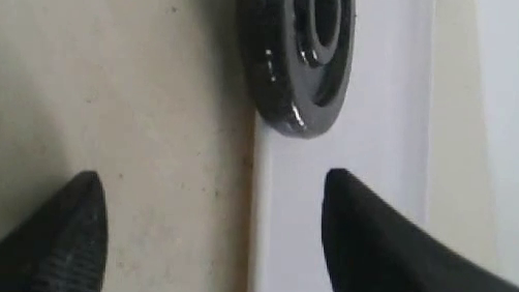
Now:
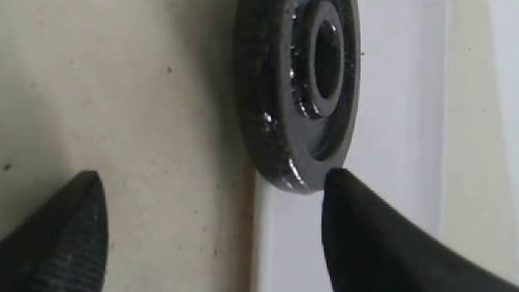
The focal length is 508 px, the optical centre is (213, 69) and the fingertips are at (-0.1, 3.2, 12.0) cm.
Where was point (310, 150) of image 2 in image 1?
[310, 95]
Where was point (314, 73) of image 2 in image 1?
[314, 19]
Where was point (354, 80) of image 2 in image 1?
[349, 31]
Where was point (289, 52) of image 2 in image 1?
out of view
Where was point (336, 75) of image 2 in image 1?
[333, 24]
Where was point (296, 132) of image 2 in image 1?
[297, 74]
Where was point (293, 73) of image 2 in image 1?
[295, 16]
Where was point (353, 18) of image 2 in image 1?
out of view
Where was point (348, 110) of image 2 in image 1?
[344, 59]
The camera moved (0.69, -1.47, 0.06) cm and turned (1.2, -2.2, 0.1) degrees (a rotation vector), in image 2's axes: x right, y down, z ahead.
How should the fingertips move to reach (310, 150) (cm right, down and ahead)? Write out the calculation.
Same point in image 1: (310, 95)
Lens distortion: small
Without the rotation = (310, 95) rotated by (-1.2, 2.2, -0.1) degrees = (331, 106)
Shift in y = 106 − 150 = -44 px
Pixels from centre = 106 − 69 = 37 px
Depth = (focal length × move down − pixels from centre × move ahead) / shift = (508 × (-1.47) − 37 × 0.06) / (-44) = (-746.76 − 2.22) / (-44) = -748.98 / (-44) = 17.0 cm
Right of the camera = (x − centre x) × depth / focal length = (310 − 213) × 17.0 / 508 = 3.2 cm
Down from the camera = (y − centre y) × depth / focal length = (150 − 69) × 17.0 / 508 = 2.7 cm
From the fingertips = (right, down, depth) − fingertips = (3.2, 2.7, 17.0) − (-0.1, 3.2, 12.0) = (3.3, -0.5, 5.0) cm
Between the fingers? no
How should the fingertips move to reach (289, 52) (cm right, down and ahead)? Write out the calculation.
Same point in image 1: out of view, so can't triangulate
Estimated depth ≈ 15.1 cm
Right of the camera = (x − centre x) × depth / focal length = (289 − 213) × 15.1 / 508 = 2.3 cm
Down from the camera = (y − centre y) × depth / focal length = (52 − 69) × 15.1 / 508 = -0.5 cm
From the fingertips = (right, down, depth) − fingertips = (2.3, -0.5, 15.1) − (-0.1, 3.2, 12.0) = (2.4, -3.7, 3.1) cm
Between the fingers? no
